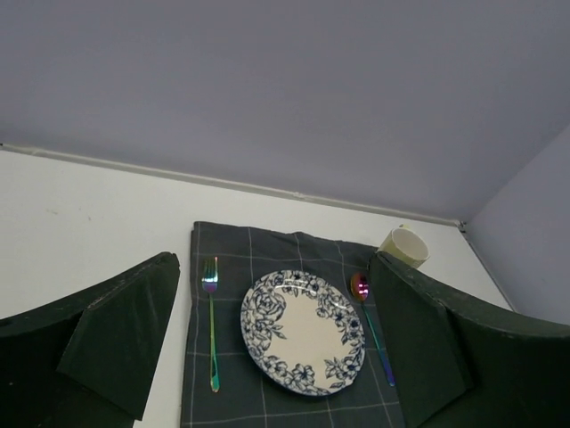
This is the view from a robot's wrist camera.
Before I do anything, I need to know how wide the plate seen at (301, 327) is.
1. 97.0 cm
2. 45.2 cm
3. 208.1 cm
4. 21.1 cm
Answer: 4. 21.1 cm
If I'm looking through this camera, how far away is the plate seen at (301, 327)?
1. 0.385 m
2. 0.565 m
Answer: 2. 0.565 m
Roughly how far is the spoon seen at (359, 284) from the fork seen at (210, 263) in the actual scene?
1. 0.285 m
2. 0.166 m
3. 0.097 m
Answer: 1. 0.285 m
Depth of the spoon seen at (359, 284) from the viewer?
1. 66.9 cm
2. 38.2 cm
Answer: 1. 66.9 cm
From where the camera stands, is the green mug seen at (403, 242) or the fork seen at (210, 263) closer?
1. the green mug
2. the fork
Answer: 2. the fork
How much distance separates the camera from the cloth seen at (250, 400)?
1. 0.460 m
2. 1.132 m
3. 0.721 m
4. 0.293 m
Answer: 1. 0.460 m
